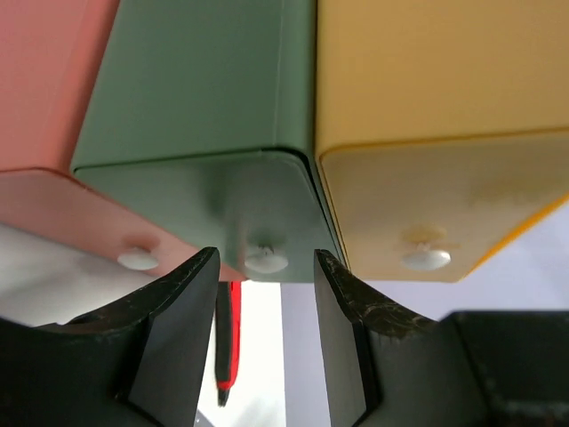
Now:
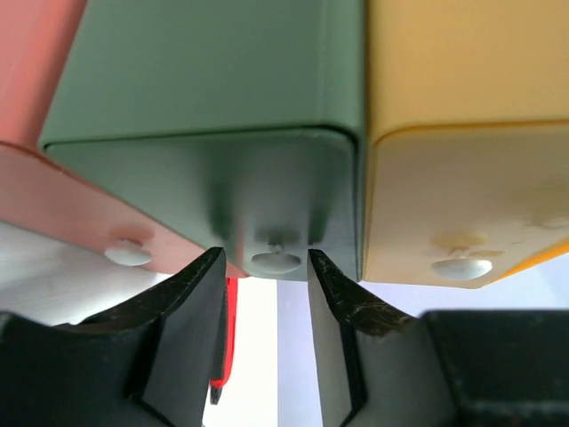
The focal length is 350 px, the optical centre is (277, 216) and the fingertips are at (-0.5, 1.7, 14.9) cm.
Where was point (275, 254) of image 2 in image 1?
[265, 255]
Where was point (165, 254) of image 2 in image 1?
[170, 259]
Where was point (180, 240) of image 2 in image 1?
[183, 246]
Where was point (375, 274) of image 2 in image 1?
[361, 271]
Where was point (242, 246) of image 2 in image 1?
[241, 251]
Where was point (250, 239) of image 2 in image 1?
[244, 243]
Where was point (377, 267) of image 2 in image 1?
[360, 264]
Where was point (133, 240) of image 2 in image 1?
[142, 247]
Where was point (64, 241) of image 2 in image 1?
[82, 250]
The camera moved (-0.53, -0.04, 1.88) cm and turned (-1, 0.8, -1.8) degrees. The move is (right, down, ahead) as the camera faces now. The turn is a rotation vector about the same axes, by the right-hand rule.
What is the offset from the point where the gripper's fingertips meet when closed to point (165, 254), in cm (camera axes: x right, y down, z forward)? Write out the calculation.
In image 1: (170, 259)
Lens distortion: small
With the camera's turn undone = (170, 259) rotated by (1, -0.8, 1.8) degrees = (164, 250)
Shift in y = 250 − 254 = -4 px, too small to triangulate
Depth ≈ 19.1 cm
Right of the camera = (x − centre x) × depth / focal length = (165 − 277) × 19.1 / 350 = -6.1 cm
Down from the camera = (y − centre y) × depth / focal length = (254 − 216) × 19.1 / 350 = 2.1 cm
From the fingertips = (right, down, depth) − fingertips = (-6.1, 2.1, 19.1) − (-0.5, 1.7, 14.9) = (-5.6, 0.4, 4.2) cm
Would the fingertips close on that exact spot? no
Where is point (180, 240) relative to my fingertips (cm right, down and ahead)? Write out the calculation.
In image 1: (183, 246)
Lens distortion: small
With the camera's turn undone = (183, 246) rotated by (1, -0.8, 1.8) degrees = (177, 237)
Shift in x = 177 − 180 = -3 px, too small to triangulate
Depth ≈ 15.5 cm
Right of the camera = (x − centre x) × depth / focal length = (180 − 277) × 15.5 / 350 = -4.3 cm
Down from the camera = (y − centre y) × depth / focal length = (240 − 216) × 15.5 / 350 = 1.1 cm
From the fingertips = (right, down, depth) − fingertips = (-4.3, 1.1, 15.5) − (-0.5, 1.7, 14.9) = (-3.8, -0.6, 0.6) cm
Would the fingertips close on that exact spot? maybe
